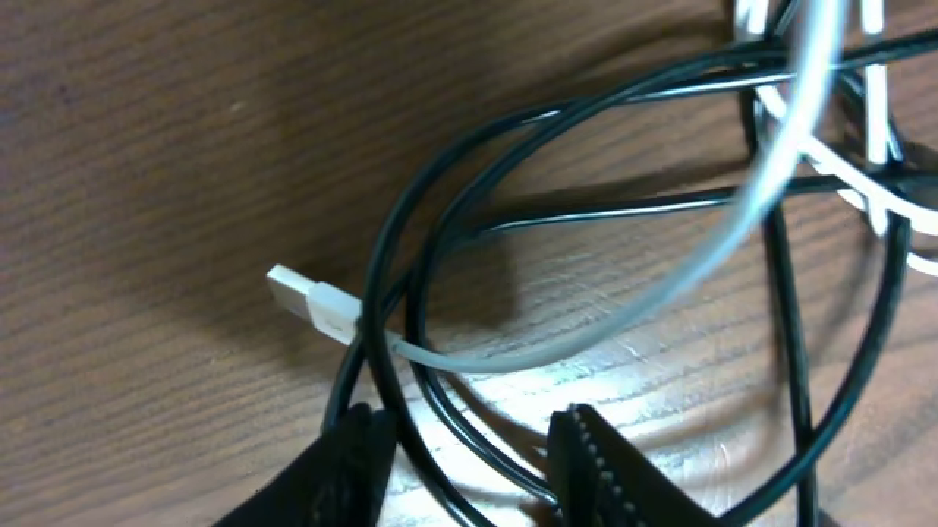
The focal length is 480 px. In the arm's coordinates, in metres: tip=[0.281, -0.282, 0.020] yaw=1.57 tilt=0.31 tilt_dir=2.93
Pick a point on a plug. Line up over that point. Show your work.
Plug: at (312, 297)
Spot straight below the gripper: (461, 377)
Offset right in the picture ≈ -0.037 m
Offset up in the picture ≈ 0.022 m
Picture right, in the arm's axes = (cos(yaw), sin(yaw)) = (cos(1.57), sin(1.57)) = (0.001, 1.000)
Picture up, in the arm's axes = (-sin(yaw), cos(yaw)) = (-1.000, 0.001)
Move = offset right × picture right + offset up × picture up = -0.037 × (0.001, 1.000) + 0.022 × (-1.000, 0.001) = (-0.022, -0.037) m
Target = tip + move = (0.281, -0.282) + (-0.022, -0.037) = (0.259, -0.319) m
Length of the move = √((-0.022)² + (-0.037)²) = 0.043 m
Lined up already (within 0.02 m)? 0.043 ≥ 0.02, so no
